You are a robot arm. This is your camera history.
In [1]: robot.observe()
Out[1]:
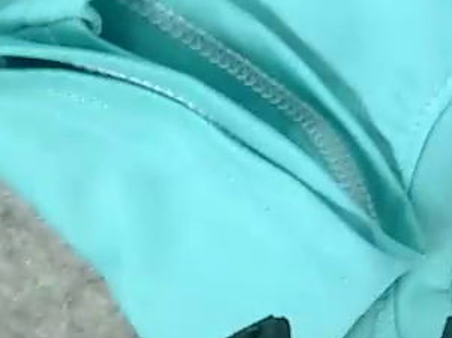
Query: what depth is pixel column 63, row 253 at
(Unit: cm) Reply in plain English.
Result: Roughly 21.1 cm from the viewpoint.
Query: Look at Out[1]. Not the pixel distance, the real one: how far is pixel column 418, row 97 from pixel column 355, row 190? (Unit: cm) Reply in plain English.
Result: About 2.8 cm apart.
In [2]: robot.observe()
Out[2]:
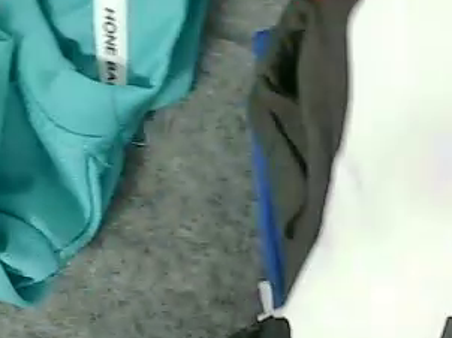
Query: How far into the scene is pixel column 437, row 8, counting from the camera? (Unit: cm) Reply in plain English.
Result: It's about 15.8 cm away.
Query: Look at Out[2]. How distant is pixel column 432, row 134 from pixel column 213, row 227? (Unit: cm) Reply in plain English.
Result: My estimate is 10.1 cm.
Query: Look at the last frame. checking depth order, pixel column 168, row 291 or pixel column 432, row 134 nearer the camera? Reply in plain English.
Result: Looks like pixel column 432, row 134.
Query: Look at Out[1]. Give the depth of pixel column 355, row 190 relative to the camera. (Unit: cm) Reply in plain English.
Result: 17.0 cm.
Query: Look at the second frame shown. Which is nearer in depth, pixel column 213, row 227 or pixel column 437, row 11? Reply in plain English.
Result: Pixel column 437, row 11 is nearer the lens.
